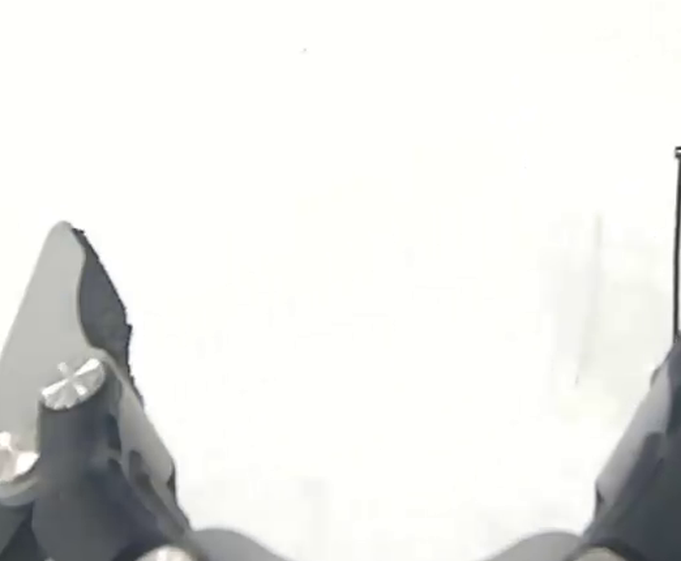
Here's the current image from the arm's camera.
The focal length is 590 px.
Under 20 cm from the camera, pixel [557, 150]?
no
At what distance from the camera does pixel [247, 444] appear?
38.1 cm
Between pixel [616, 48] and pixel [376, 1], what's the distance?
15.2 cm
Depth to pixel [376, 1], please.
33.6 cm
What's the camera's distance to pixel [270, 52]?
38.1 cm
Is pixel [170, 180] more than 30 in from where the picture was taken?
no
